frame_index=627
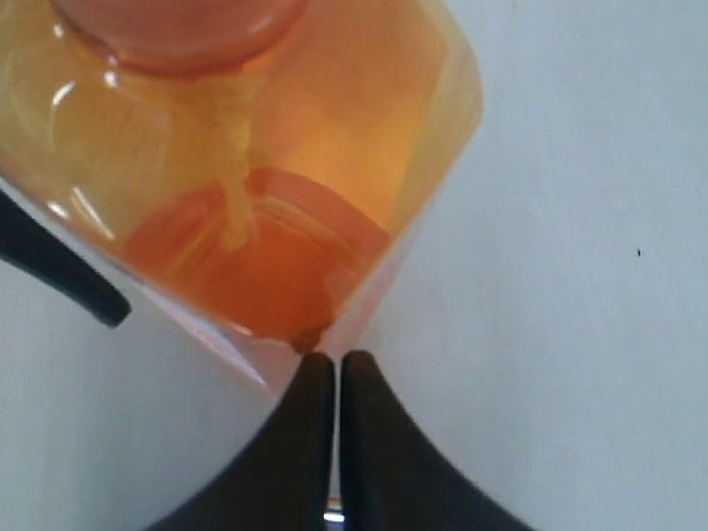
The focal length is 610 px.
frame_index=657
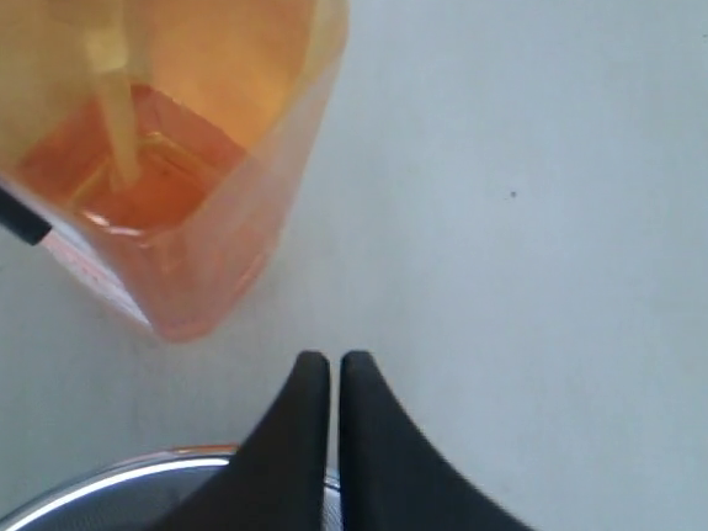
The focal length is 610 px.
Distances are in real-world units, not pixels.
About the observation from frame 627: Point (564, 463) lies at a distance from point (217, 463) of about 15 cm.
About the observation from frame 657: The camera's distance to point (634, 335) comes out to 32 cm.
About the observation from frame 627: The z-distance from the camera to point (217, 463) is 26 cm.
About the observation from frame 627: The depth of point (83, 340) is 27 cm.
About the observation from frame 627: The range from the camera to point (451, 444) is 27 cm.
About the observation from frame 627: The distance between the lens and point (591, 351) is 29 cm.
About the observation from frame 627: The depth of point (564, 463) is 27 cm.
